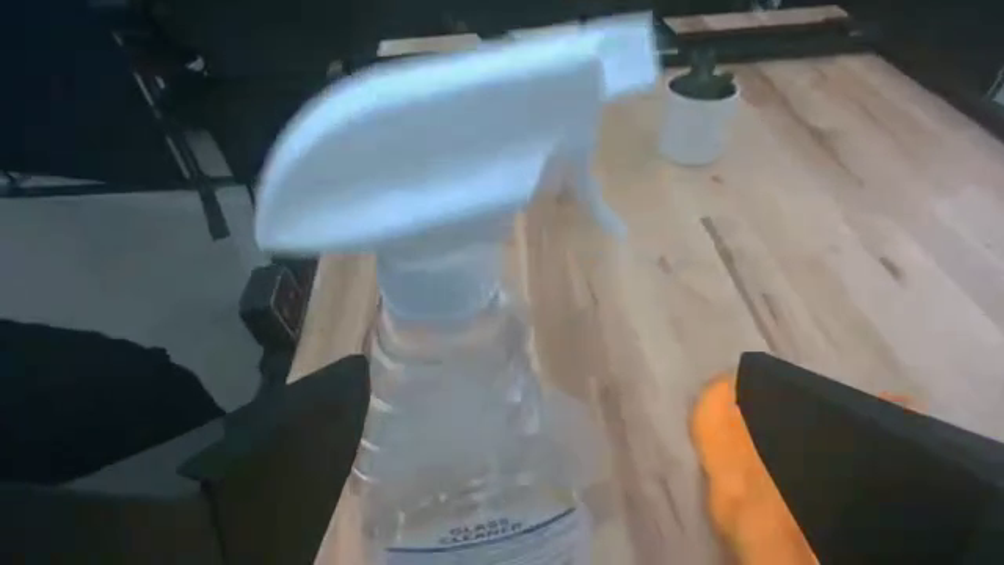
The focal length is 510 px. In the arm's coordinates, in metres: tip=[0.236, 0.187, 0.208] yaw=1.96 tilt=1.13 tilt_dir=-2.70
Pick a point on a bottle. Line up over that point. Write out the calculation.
Bottle: pixel (424, 149)
Going straight down, the gripper lands: below the picture
Error right in the picture ≈ -0.025 m
Error up in the picture ≈ 0.034 m
Picture right, in the arm's axes = (cos(yaw), sin(yaw)) = (cos(1.96), sin(1.96)) = (-0.379, 0.925)
Picture up, in the arm's axes = (-sin(yaw), cos(yaw)) = (-0.925, -0.379)
Move = error right × picture right + error up × picture up = -0.025 × (-0.379, 0.925) + 0.034 × (-0.925, -0.379) = (-0.022, -0.036) m
Target = tip + move = (0.236, 0.187) + (-0.022, -0.036) = (0.214, 0.151) m
Length of the move = √((-0.022)² + (-0.036)²) = 0.042 m
Lined up already (within 0.02 m)? 0.042 ≥ 0.02, so no
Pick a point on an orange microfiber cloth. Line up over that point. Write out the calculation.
Orange microfiber cloth: pixel (755, 523)
Going straight down, the gripper lands: below the picture
Error right in the picture ≈ 0.104 m
Error up in the picture ≈ 0.036 m
Picture right, in the arm's axes = (cos(yaw), sin(yaw)) = (cos(1.96), sin(1.96)) = (-0.379, 0.925)
Picture up, in the arm's axes = (-sin(yaw), cos(yaw)) = (-0.925, -0.379)
Move = error right × picture right + error up × picture up = 0.104 × (-0.379, 0.925) + 0.036 × (-0.925, -0.379) = (-0.073, 0.083) m
Target = tip + move = (0.236, 0.187) + (-0.073, 0.083) = (0.163, 0.270) m
Length of the move = √((-0.073)² + 0.083²) = 0.111 m
Lined up already (within 0.02 m)? 0.111 ≥ 0.02, so no
